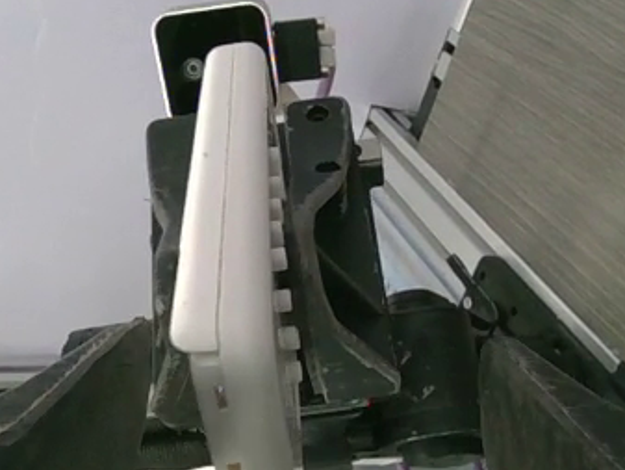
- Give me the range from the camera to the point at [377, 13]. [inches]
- 26.0 inches
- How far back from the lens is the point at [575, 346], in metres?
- 0.471 metres
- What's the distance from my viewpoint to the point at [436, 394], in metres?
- 0.396 metres
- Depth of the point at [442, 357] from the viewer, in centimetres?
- 40.3 centimetres
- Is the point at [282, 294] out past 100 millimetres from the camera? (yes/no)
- Yes
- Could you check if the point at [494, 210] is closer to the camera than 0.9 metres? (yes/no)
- Yes
